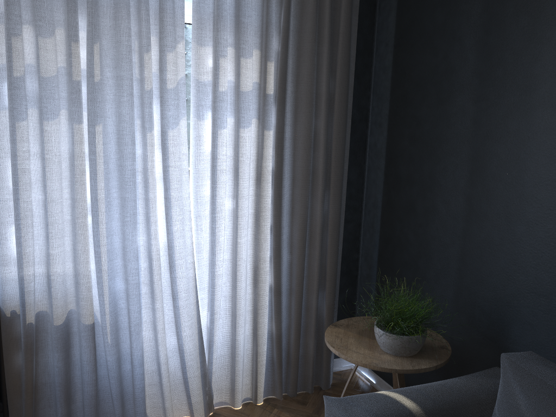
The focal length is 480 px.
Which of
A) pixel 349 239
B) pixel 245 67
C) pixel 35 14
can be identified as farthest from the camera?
pixel 349 239

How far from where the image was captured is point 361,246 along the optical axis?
3165mm

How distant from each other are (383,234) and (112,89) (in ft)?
5.68

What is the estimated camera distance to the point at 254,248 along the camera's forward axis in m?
2.67

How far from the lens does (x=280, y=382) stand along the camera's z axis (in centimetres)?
285

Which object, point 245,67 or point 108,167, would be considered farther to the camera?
point 245,67

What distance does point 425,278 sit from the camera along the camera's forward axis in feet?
8.56

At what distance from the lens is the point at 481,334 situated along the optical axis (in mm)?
2267

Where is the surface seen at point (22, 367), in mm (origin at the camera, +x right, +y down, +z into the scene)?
(-1220, 722, 2299)

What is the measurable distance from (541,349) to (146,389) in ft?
6.19

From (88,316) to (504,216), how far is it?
1.99 meters

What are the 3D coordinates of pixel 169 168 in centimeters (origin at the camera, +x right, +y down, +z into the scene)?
(-53, -24, 235)

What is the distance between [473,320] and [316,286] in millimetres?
881

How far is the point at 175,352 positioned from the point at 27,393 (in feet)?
2.32

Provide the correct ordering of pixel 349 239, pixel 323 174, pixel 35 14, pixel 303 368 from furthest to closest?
pixel 349 239 → pixel 303 368 → pixel 323 174 → pixel 35 14

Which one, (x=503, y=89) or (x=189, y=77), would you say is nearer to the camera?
(x=503, y=89)

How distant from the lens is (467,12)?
7.47 feet

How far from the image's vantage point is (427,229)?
2.59 meters

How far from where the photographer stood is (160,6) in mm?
2225

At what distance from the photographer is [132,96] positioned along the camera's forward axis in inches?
88.0

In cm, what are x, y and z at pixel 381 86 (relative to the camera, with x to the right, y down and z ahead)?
(63, -79, 291)

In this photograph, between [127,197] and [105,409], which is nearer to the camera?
[127,197]

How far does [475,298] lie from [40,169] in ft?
6.92
